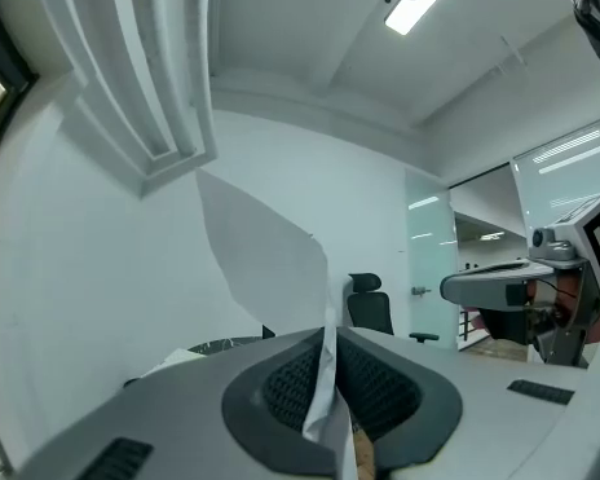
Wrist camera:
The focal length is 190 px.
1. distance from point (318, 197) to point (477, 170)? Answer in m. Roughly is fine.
Roughly 2.09 m in a straight line.
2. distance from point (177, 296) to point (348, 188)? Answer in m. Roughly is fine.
Roughly 1.76 m in a straight line.
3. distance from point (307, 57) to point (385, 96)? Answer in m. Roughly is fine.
Roughly 1.22 m in a straight line.
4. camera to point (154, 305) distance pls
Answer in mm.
Estimated at 1268 mm.
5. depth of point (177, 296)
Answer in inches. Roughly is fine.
That's 52 in.
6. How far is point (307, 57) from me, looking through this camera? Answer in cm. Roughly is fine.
It's about 172 cm away.
